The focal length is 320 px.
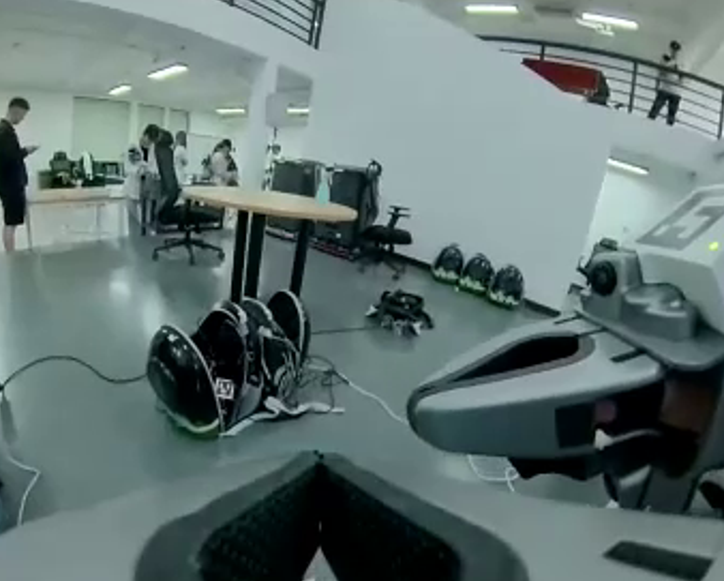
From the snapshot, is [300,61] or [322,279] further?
[300,61]

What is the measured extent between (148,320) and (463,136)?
3.708m

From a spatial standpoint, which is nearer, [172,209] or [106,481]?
[106,481]

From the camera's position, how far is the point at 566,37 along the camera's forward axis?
5.263m

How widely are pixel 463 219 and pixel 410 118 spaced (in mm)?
1435

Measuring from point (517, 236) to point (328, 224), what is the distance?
2207mm

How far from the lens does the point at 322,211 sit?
164.0 cm

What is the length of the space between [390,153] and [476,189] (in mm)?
1181

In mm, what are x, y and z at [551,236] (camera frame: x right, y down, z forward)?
(2080, -583, 3339)

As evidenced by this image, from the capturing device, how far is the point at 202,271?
2.648 meters

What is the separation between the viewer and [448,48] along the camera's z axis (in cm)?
344.7

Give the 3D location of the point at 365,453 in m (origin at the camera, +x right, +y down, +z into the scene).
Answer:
(0.024, 0.644, 1.201)

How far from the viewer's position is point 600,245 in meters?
4.943

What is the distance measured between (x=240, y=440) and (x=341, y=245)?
3.010 m

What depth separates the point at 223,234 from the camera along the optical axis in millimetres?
3919

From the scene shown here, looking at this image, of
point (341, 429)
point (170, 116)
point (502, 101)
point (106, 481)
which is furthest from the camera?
point (170, 116)

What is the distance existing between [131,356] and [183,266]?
1.469 meters

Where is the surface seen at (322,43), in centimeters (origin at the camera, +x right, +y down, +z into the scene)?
(-49.8, -376.2, 422.0)

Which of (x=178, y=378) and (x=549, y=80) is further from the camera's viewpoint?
(x=549, y=80)

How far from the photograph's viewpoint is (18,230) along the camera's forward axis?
232.3 cm

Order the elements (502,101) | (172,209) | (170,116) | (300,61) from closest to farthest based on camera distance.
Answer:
(172,209) → (502,101) → (300,61) → (170,116)

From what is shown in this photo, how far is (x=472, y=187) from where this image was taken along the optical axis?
11.940ft

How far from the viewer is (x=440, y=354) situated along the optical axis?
2.099 meters
